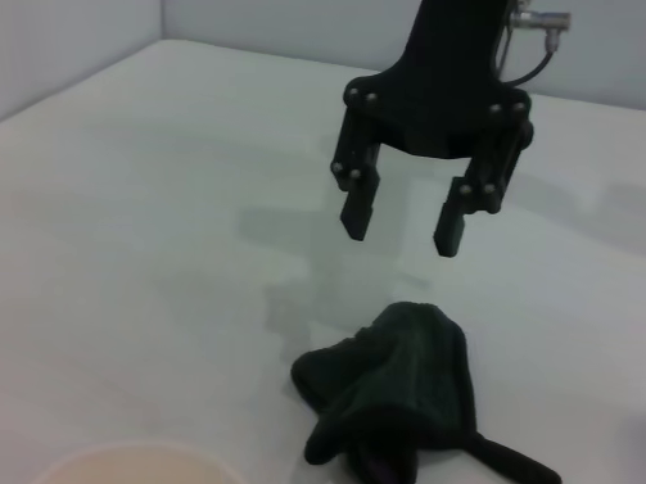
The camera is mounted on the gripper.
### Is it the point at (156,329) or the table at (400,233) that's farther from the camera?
table at (400,233)

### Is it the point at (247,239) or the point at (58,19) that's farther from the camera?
point at (58,19)

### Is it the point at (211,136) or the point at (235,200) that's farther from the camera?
point at (211,136)

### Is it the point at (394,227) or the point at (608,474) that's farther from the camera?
point at (394,227)

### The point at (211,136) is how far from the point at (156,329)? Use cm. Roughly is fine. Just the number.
28

